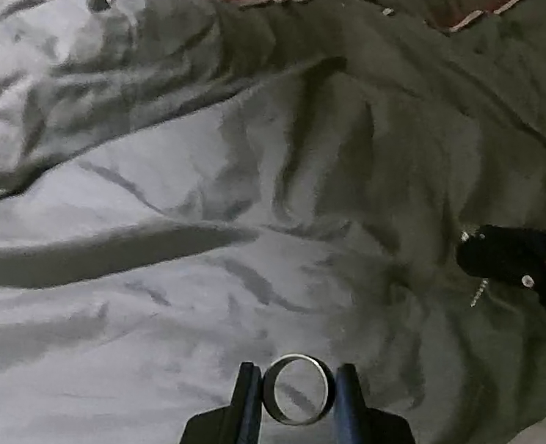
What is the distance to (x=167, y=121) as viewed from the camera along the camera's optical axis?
31.6cm

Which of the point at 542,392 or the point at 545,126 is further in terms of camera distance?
the point at 545,126

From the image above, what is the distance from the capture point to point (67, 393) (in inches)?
7.66

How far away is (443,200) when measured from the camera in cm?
31.8

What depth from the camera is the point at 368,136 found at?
0.349 meters

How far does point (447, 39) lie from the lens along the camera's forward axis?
0.481 m

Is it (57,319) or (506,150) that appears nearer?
(57,319)

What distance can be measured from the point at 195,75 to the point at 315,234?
0.578 feet

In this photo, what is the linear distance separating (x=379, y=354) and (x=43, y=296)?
0.187 m

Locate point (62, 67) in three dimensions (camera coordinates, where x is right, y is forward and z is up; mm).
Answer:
(-152, 290, 115)

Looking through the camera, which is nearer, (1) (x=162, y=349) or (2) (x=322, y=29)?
(1) (x=162, y=349)

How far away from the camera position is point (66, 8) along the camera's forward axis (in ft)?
1.013

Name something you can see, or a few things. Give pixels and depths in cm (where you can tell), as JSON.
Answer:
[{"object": "silver ring", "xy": [297, 390]}, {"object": "grey duvet", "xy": [83, 224], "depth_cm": 24.2}, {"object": "chain", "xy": [478, 290]}]

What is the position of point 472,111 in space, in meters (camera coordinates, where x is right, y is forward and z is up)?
(0.187, 0.395, 0.109)

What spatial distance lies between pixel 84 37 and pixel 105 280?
0.187 m

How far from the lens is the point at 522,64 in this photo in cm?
48.0

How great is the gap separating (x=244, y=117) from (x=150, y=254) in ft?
0.416

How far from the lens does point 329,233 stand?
0.903 ft
